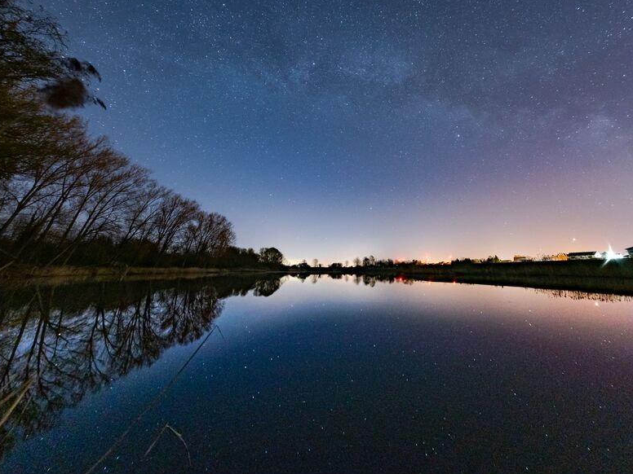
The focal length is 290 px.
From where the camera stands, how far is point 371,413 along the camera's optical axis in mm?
4532

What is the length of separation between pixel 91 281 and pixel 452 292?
110ft

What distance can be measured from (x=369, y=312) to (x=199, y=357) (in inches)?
306

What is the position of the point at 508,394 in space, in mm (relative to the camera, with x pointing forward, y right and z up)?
(4746, 3461, -2817)

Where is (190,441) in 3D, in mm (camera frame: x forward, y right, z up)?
(4288, -1644, -2792)

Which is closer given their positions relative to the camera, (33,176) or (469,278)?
(33,176)

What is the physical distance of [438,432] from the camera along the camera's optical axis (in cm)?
391

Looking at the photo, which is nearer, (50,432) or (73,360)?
(50,432)

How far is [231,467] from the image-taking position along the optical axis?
3.66 m

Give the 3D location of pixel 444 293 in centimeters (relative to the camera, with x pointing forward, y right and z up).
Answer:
(1987, 939, -409)

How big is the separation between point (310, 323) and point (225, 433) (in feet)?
23.7

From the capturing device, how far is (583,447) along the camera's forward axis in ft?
10.9

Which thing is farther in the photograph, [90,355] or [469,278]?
[469,278]

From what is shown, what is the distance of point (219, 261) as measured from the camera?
75865 millimetres

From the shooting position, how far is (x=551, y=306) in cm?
1283

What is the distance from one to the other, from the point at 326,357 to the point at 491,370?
3.76 m

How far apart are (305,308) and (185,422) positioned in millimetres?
10771

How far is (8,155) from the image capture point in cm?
991

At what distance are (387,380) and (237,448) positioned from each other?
2957mm

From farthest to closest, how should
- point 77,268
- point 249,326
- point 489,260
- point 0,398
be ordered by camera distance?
point 489,260, point 77,268, point 249,326, point 0,398

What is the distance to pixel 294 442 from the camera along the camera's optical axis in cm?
402

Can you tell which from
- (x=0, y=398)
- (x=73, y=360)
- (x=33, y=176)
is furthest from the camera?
(x=33, y=176)

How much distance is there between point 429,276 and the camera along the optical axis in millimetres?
48712
